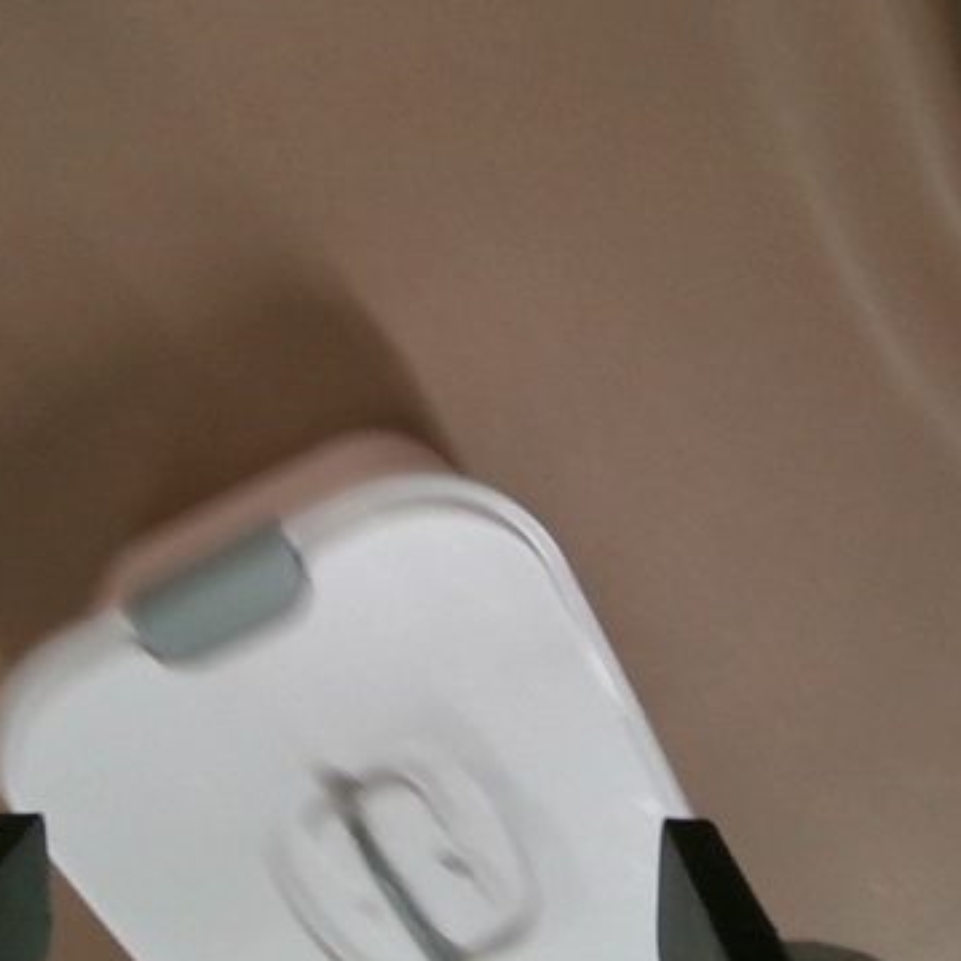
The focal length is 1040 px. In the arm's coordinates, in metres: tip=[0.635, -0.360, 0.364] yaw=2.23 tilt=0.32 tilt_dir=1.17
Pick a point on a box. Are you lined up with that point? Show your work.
Box: pixel (357, 710)
Spot straight below the gripper: (271, 343)
Error right in the image ~ 0.022 m
Error up in the image ~ -0.114 m
Image right, in the arm's axes = (cos(yaw), sin(yaw)) = (cos(2.23), sin(2.23)) = (-0.612, 0.790)
Image up, in the arm's axes = (-sin(yaw), cos(yaw)) = (-0.790, -0.612)
Move = error right * image right + error up * image up = 0.022 * (-0.612, 0.790) + (-0.114) * (-0.790, -0.612) = (0.077, 0.087) m
Goal = tip + move = (0.635, -0.360) + (0.077, 0.087) = (0.712, -0.273) m
Length of the move = sqrt(0.077**2 + 0.087**2) = 0.116 m
Lined up (within 0.02 m)? 0.116 >= 0.02, so no
